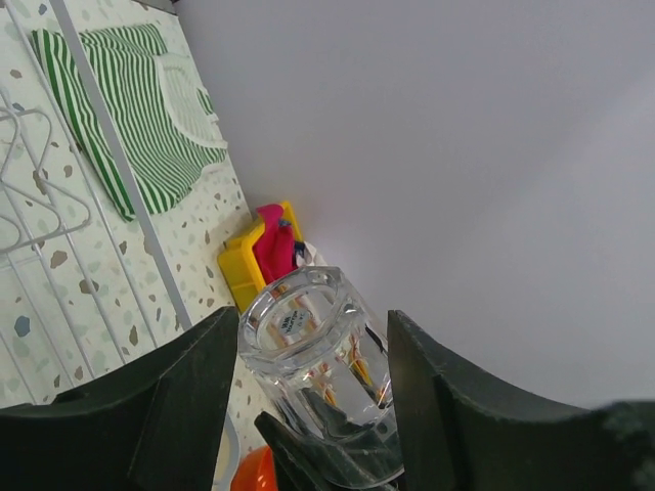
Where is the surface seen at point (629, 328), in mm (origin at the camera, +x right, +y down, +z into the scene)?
(590, 160, 786)

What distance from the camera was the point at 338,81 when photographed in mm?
702

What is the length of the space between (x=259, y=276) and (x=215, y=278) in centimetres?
6.5

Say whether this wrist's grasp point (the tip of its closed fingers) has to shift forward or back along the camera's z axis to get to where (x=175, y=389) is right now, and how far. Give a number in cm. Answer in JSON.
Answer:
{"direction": "back", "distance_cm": 6.4}

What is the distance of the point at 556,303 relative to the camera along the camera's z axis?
790 mm

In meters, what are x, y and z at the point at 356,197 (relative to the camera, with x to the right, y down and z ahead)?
(0.044, -0.098, 0.775)

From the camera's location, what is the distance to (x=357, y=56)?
0.682 m

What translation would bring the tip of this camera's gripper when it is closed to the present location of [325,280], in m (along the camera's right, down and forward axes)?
(0.005, -0.012, 0.006)

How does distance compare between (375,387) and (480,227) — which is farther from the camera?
(480,227)

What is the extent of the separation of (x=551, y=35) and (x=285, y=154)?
486 millimetres

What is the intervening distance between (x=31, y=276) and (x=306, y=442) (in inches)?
11.40

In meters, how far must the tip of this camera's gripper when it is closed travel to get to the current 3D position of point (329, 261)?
0.686

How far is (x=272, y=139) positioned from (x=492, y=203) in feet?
1.407

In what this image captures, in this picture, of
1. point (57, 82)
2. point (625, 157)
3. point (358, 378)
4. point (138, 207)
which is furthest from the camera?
point (625, 157)

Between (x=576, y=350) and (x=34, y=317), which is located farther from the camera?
(x=576, y=350)

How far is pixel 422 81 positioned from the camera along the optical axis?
680mm

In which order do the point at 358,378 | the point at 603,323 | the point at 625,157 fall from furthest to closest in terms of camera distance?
1. the point at 603,323
2. the point at 625,157
3. the point at 358,378

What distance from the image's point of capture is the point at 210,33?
704mm

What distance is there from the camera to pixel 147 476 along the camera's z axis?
0.236 feet

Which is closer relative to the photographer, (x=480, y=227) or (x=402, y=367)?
(x=402, y=367)

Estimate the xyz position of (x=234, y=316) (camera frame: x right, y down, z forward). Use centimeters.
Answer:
(-3.4, 2.3, 13.6)

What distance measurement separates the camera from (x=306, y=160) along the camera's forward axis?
76.3 cm

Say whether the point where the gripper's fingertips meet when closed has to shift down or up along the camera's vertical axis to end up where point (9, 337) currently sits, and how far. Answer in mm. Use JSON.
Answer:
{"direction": "down", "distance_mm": 41}

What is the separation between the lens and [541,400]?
69 mm

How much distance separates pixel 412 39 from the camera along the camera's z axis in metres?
0.659

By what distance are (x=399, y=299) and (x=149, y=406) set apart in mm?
791

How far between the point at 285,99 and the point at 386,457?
26.80 inches
